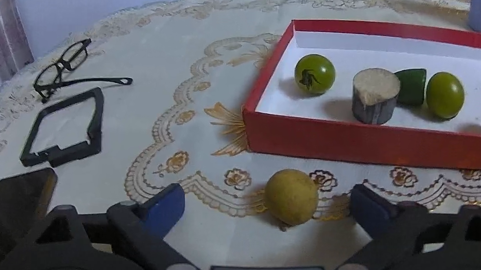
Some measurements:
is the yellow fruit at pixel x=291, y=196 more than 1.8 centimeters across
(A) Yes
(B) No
A
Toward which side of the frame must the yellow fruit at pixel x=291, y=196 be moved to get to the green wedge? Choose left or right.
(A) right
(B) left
A
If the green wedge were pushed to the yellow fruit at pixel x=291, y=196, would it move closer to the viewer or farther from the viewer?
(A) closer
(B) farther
A
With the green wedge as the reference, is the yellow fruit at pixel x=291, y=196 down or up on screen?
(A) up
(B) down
B
